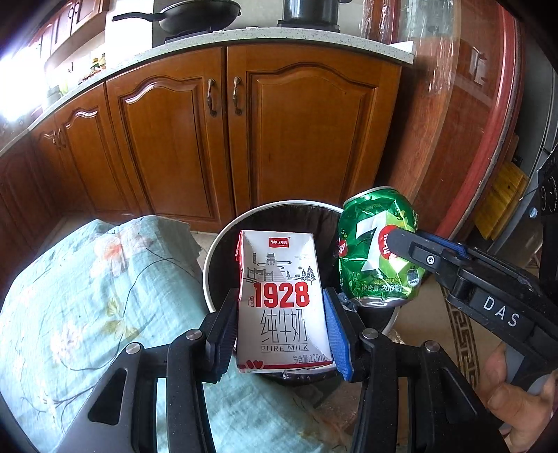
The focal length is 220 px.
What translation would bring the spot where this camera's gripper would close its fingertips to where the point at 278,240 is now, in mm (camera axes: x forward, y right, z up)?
(2, -3, 34)

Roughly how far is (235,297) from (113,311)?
0.598ft

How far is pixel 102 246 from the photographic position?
9.24 inches

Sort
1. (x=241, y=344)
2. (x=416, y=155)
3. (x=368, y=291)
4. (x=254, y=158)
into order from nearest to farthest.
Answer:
(x=241, y=344)
(x=368, y=291)
(x=416, y=155)
(x=254, y=158)

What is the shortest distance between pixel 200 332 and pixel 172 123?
0.660 metres

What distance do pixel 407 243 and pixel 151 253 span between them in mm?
272

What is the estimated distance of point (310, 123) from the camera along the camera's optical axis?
0.520m

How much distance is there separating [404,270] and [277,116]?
1.730 feet

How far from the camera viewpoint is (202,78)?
1.389 ft

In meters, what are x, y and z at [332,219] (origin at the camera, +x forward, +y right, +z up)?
(0.275, 0.064, 0.026)

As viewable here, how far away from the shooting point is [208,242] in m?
0.833

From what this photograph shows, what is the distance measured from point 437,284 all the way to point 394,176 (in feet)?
1.846

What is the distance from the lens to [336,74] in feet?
1.346

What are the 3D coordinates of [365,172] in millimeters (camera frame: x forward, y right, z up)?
(611, 253, 205)

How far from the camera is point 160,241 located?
0.263 m

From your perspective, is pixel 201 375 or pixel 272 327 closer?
pixel 201 375

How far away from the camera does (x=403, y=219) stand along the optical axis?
13.2 cm

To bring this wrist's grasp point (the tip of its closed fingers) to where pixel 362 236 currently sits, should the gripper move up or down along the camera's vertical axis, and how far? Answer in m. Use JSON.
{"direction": "up", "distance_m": 0.037}

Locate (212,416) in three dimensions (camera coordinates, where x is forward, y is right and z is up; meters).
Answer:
(0.123, -0.057, -0.141)

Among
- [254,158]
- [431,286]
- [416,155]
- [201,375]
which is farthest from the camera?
[431,286]

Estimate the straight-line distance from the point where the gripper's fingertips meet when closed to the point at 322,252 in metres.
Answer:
0.190

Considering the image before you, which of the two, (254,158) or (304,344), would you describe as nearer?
(304,344)

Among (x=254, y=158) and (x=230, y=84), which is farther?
(x=254, y=158)

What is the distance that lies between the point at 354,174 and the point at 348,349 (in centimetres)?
63.0

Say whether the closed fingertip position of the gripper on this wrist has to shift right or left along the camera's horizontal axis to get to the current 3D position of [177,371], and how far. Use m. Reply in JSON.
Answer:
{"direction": "left", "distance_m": 0.034}

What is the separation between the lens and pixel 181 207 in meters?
0.757

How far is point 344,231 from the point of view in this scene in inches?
6.49
